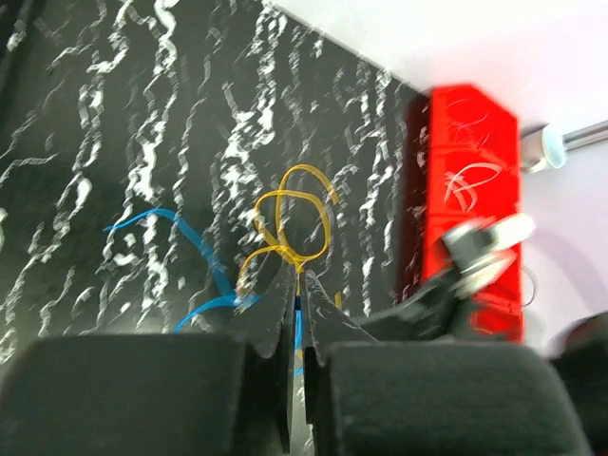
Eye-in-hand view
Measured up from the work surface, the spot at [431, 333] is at 23.3 centimeters.
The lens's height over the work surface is 41.4 centimeters.
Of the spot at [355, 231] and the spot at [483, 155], the spot at [483, 155] is higher.
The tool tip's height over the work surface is 28.5 centimeters.
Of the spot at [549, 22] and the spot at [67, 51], the spot at [549, 22] is higher.
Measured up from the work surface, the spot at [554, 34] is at 20.9 centimeters.
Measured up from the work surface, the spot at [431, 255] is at 3.6 centimeters.
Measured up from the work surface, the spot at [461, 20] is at 14.6 centimeters.
